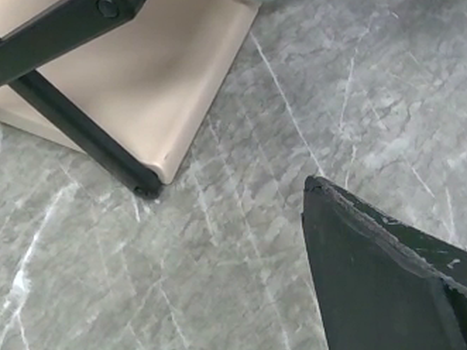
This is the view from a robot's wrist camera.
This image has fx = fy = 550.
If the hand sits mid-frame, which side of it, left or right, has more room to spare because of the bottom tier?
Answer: Right.
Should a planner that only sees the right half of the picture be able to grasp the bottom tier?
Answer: No.
